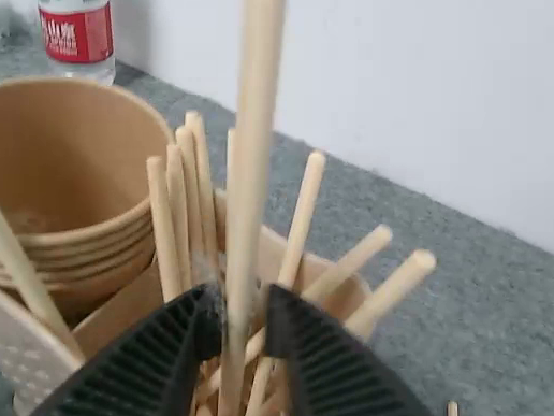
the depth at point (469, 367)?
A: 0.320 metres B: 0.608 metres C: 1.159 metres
A
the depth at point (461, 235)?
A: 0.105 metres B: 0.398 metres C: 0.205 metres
B
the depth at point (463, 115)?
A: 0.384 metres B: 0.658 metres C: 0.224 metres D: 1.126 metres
A
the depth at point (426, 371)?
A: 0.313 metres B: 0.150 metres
A
